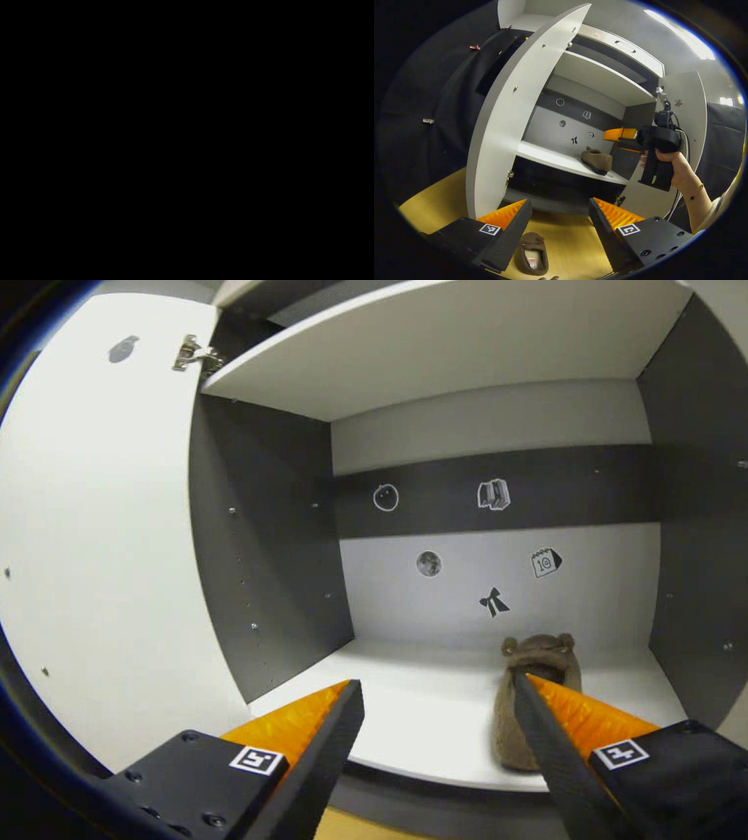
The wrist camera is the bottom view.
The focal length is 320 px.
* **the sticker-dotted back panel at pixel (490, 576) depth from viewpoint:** 0.408 m
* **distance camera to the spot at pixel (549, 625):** 0.375 m
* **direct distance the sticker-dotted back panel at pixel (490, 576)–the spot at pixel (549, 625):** 0.118 m
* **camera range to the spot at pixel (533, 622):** 0.387 m
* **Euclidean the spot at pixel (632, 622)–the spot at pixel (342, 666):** 0.427 m
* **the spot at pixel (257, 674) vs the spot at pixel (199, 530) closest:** The spot at pixel (199, 530)
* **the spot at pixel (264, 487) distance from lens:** 0.390 m
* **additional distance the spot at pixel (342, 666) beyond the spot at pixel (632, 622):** 0.138 m
